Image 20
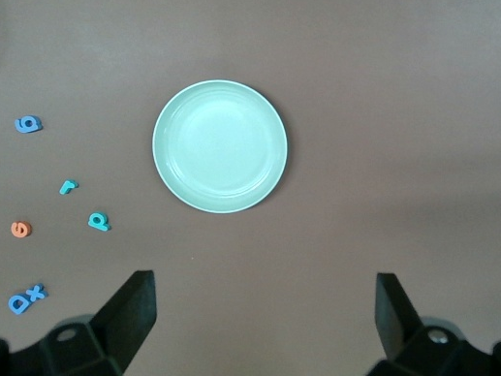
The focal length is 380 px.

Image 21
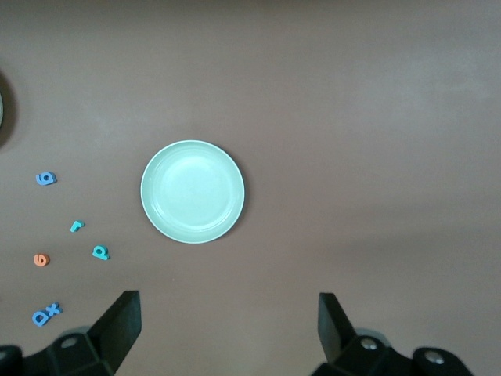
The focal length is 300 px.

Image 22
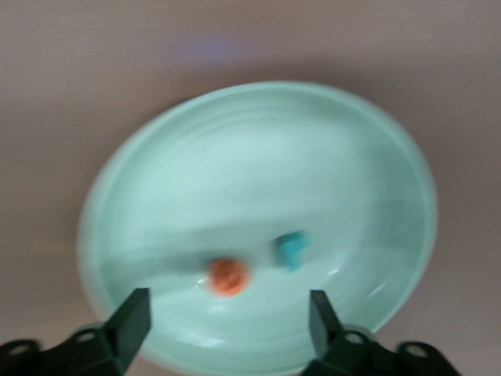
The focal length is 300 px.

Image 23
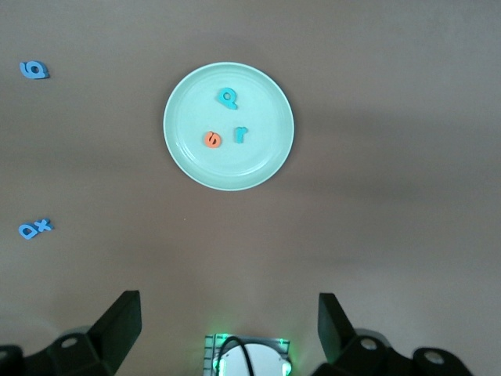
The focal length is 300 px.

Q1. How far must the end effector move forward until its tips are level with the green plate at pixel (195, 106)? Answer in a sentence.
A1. I'd say 32.0cm.

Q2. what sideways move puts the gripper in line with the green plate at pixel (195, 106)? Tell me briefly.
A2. Best guess: 7.4cm left.

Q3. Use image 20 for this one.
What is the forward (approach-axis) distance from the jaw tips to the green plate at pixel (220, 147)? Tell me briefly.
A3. About 41.2cm along the axis.

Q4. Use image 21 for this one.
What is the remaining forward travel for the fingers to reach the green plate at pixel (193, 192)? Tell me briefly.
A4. Looks like 43.6cm.

